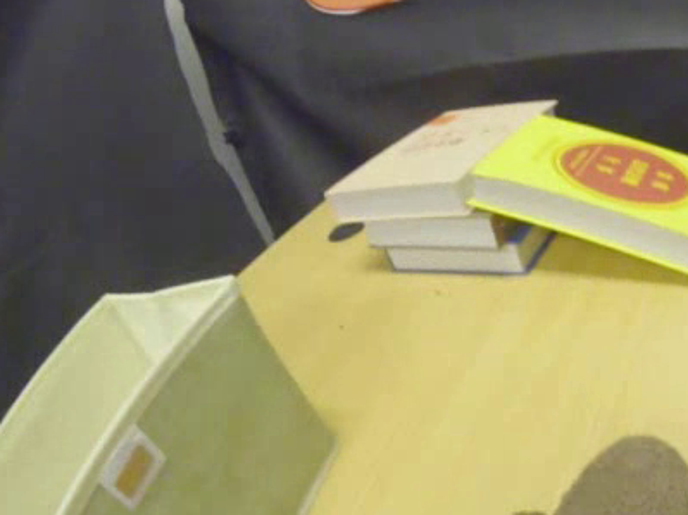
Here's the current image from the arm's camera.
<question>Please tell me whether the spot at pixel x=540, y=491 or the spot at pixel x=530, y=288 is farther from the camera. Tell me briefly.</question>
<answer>I think the spot at pixel x=530, y=288.</answer>
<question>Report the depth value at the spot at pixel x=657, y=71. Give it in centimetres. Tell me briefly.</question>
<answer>The depth is 61 cm.</answer>
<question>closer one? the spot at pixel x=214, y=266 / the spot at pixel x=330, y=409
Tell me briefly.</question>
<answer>I'd say the spot at pixel x=330, y=409.</answer>
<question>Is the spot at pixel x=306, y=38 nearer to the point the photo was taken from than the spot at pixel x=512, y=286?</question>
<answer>No</answer>
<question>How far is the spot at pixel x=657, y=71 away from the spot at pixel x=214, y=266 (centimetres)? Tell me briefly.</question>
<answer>It comes to 86 cm.</answer>
